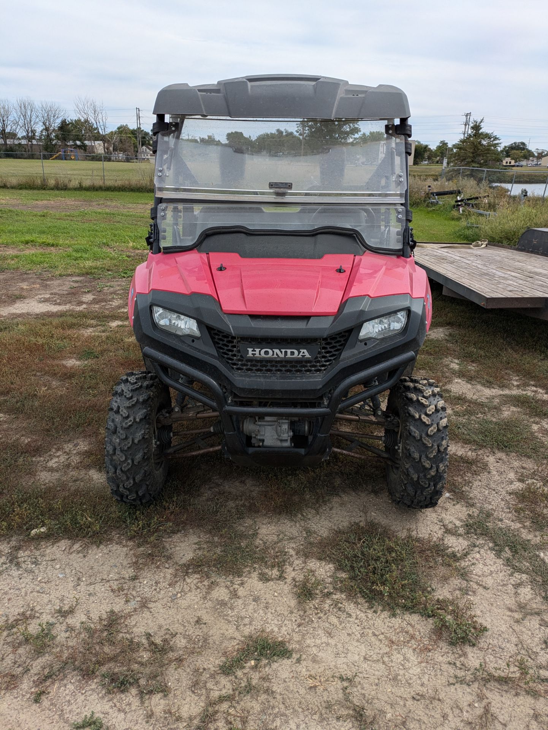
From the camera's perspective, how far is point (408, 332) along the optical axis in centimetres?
287

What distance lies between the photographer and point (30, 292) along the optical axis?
8.20 meters

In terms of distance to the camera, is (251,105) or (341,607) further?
(251,105)

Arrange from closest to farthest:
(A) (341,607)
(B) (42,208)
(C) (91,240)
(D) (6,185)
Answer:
1. (A) (341,607)
2. (C) (91,240)
3. (B) (42,208)
4. (D) (6,185)

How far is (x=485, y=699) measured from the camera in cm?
218

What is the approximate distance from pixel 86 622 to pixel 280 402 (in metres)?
1.28

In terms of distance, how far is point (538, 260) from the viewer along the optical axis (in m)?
8.19

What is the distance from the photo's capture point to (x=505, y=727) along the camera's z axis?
2.06 meters

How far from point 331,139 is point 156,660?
2.86 meters

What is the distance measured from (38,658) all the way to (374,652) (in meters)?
1.34

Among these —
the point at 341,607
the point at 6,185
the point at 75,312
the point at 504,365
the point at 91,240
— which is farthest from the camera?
the point at 6,185

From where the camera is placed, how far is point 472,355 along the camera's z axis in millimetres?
6090

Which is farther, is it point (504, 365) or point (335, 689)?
point (504, 365)

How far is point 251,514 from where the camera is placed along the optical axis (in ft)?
10.9

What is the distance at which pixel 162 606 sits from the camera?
2613 mm

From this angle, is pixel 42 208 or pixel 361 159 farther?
pixel 42 208

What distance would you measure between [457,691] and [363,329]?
1539 millimetres

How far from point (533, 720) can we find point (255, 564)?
132 cm

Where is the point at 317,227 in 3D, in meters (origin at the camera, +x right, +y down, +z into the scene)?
(0.24, -0.78, 3.34)

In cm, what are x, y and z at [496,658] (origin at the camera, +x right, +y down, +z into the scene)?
(89, 117, 236)

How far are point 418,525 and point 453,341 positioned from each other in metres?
3.71

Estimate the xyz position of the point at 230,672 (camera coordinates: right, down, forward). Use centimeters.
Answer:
(-17, 118, 227)

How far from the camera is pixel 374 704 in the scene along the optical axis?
2.15m
